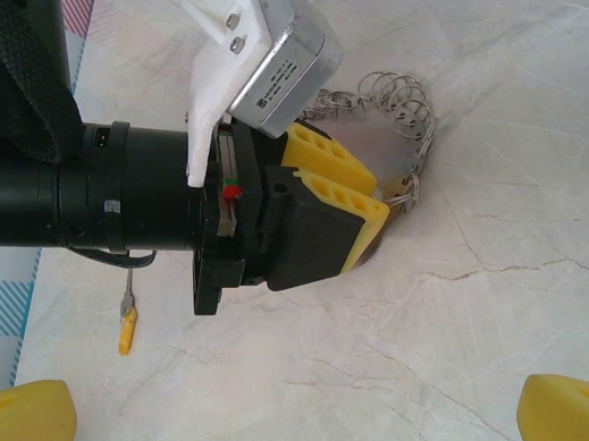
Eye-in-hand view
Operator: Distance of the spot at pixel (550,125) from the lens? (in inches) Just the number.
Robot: 8.3
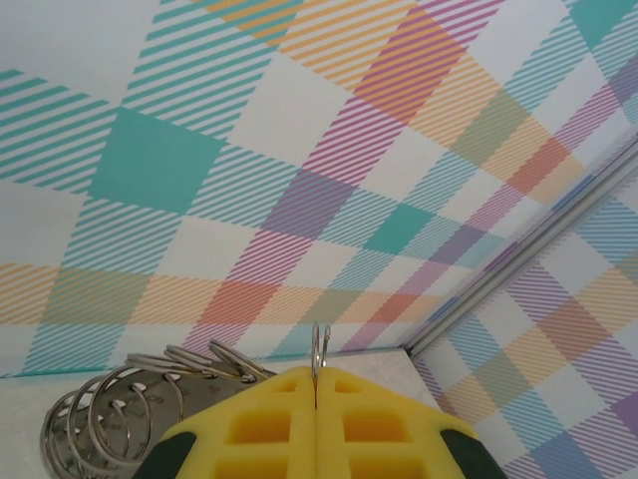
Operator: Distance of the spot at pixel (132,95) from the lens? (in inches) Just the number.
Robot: 11.1
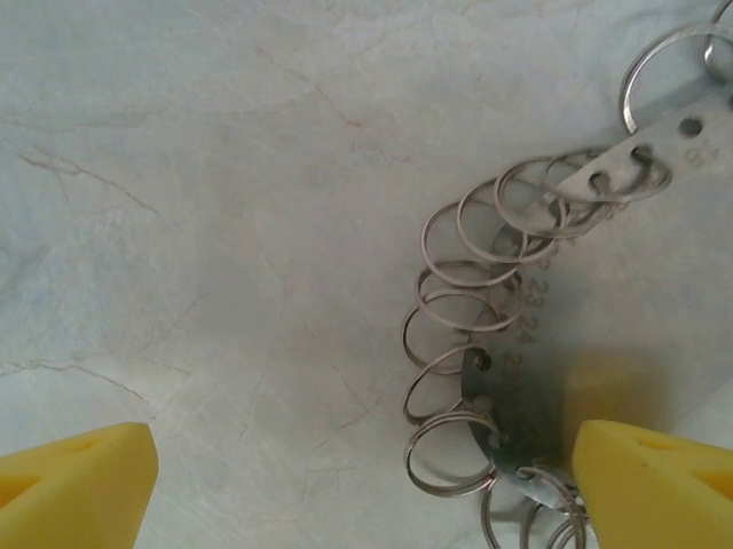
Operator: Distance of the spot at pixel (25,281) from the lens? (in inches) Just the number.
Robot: 5.5
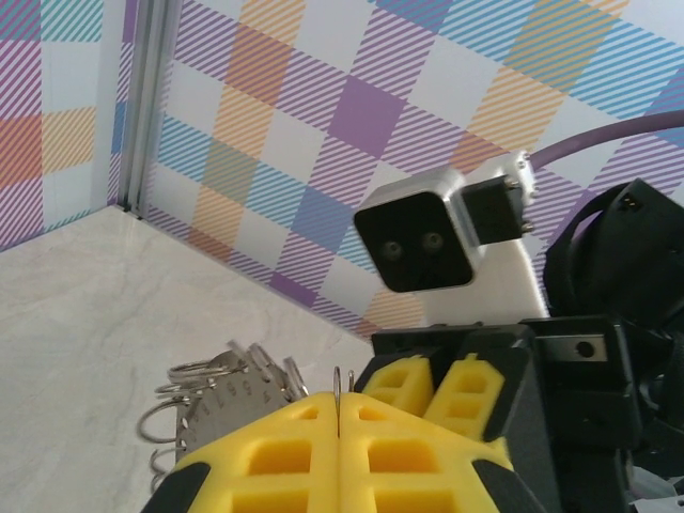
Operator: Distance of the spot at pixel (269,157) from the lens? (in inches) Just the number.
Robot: 26.1
